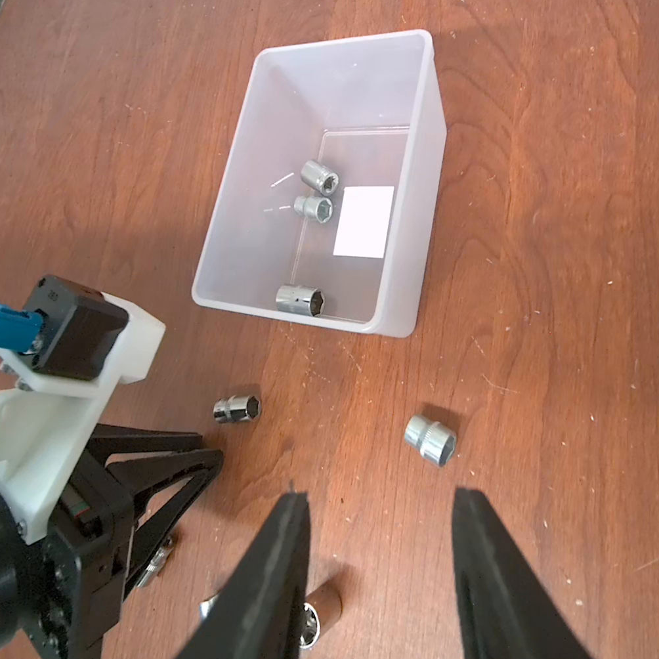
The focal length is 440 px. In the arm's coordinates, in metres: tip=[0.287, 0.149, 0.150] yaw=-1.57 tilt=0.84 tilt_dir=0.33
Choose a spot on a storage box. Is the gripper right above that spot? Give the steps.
Storage box: at (341, 101)
Going straight down, the gripper lands at: (483, 465)
Offset right in the picture ≈ -0.074 m
Offset up in the picture ≈ 0.203 m
Picture right, in the arm's axes = (cos(yaw), sin(yaw)) = (cos(-1.57), sin(-1.57)) = (0.001, -1.000)
Picture up, in the arm's axes = (-sin(yaw), cos(yaw)) = (1.000, 0.001)
Move = offset right × picture right + offset up × picture up = -0.074 × (0.001, -1.000) + 0.203 × (1.000, 0.001) = (0.203, 0.074) m
Goal = tip + move = (0.287, 0.149) + (0.203, 0.074) = (0.490, 0.223) m
Distance to move = √(0.203² + 0.074²) = 0.216 m
Lined up (within 0.02 m)? 0.216 ≥ 0.02, so no
